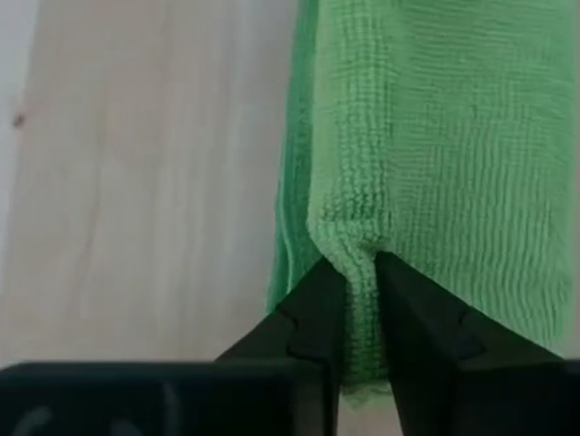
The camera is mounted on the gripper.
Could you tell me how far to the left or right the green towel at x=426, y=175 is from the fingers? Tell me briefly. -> 0.8 in right, more or less.
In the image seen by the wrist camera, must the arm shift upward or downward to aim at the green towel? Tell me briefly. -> Up from the camera's view.
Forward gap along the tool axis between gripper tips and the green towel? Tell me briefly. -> Still 0.8 in.
